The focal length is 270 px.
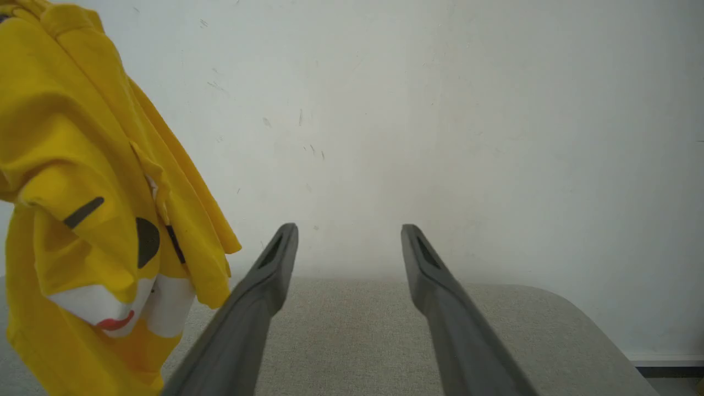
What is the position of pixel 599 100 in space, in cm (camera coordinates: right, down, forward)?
(36.9, -14.1, 38.4)

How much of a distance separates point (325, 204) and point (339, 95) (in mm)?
195

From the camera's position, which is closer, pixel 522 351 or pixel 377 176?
pixel 522 351

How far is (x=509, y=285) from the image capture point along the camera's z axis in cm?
44.2

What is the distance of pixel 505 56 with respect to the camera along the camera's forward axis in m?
0.383

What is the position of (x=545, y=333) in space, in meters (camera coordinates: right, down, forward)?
(0.255, 0.177, 0.343)

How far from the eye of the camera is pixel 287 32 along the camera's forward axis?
16.29 inches

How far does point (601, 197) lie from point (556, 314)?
8.34 inches

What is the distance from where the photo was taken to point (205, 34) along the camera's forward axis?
0.431 m

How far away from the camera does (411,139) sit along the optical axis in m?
0.445

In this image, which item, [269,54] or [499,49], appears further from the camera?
[269,54]

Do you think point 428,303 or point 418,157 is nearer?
point 428,303

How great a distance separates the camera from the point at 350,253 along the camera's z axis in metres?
0.547

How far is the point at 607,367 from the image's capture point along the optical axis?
0.295 metres

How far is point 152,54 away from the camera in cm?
45.4

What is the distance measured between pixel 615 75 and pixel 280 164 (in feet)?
1.755

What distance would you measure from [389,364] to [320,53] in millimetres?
434

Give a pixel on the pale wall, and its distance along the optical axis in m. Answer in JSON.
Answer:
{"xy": [467, 109], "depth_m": 0.416}
